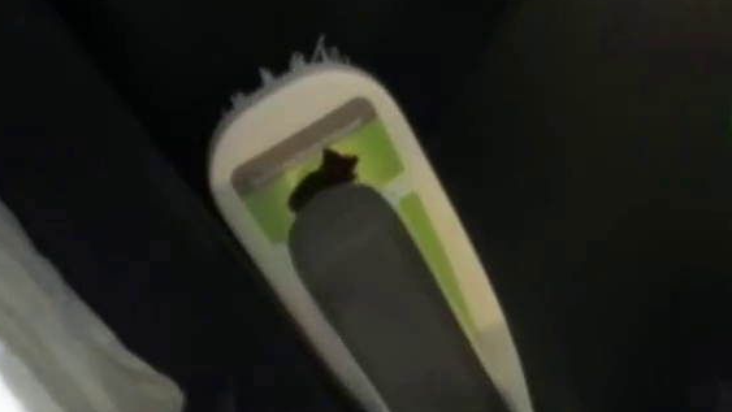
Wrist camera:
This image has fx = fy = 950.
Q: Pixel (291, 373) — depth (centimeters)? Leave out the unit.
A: 18.6
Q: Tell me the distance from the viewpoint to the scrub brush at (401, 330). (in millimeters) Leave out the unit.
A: 171
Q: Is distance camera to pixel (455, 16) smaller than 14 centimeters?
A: No.
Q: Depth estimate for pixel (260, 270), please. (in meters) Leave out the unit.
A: 0.179
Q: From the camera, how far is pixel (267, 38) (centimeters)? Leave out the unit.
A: 20.0
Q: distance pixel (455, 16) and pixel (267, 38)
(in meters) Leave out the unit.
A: 0.040
